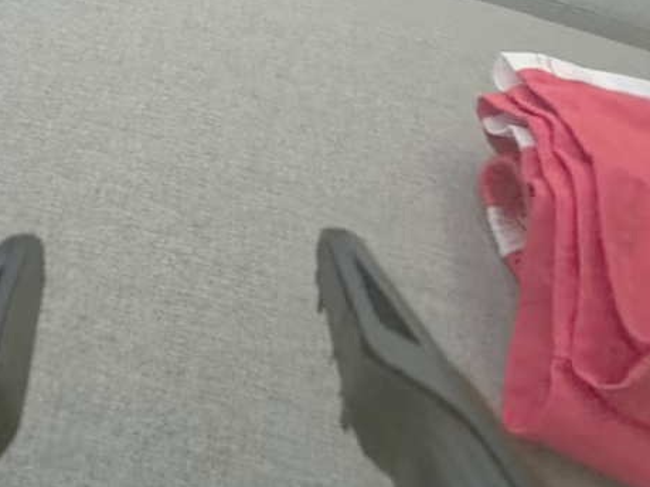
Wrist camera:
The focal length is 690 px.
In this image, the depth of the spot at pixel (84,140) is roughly 0.246 metres.
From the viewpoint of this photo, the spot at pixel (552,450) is 0.229 metres away.
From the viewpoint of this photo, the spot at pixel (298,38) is 0.351 metres away.
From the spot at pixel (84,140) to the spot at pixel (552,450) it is 0.185 metres.
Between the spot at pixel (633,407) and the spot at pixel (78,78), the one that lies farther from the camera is the spot at pixel (78,78).
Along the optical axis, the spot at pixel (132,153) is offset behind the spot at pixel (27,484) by 0.081 metres.
